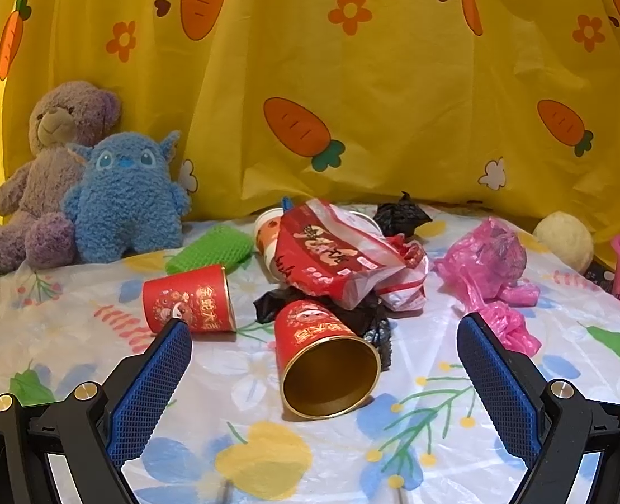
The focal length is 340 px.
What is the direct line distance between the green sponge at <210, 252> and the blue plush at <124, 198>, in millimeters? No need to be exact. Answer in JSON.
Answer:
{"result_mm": 155}
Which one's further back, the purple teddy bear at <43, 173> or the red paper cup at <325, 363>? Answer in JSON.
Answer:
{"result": "purple teddy bear"}
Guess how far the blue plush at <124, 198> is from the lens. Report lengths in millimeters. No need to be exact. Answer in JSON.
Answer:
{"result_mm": 424}
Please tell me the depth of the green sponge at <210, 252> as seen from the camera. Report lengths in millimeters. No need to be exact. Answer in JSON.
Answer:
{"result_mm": 413}
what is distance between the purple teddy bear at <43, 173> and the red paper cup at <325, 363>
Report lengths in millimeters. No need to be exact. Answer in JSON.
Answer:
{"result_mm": 559}
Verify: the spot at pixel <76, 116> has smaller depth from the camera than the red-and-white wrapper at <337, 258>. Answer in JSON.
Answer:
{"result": false}
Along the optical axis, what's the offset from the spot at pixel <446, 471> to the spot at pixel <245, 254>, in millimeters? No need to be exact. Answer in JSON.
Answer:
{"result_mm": 273}
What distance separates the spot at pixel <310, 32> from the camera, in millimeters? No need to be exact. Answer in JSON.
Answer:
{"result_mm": 494}
